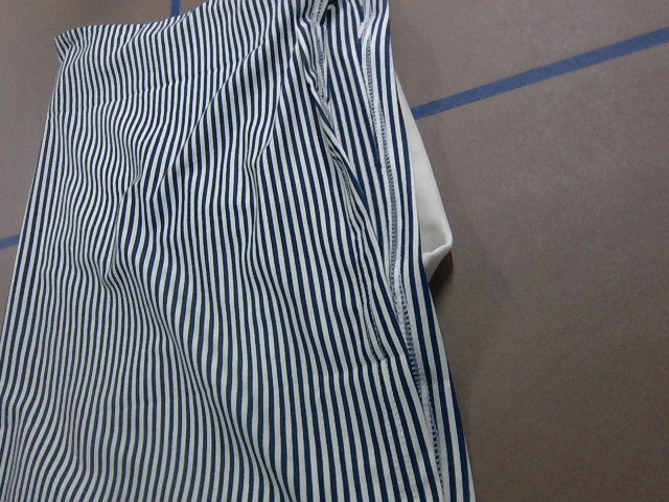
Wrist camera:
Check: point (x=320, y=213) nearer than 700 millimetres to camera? Yes.
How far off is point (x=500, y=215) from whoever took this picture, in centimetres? Approx. 27.1 centimetres.
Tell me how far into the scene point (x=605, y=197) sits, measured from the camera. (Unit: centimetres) Approx. 25.4 centimetres.
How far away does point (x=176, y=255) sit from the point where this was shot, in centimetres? Approx. 34.0 centimetres.
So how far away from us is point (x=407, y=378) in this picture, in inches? Approx. 9.7 inches.
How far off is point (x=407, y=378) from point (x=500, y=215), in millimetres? Approx. 104 millimetres.
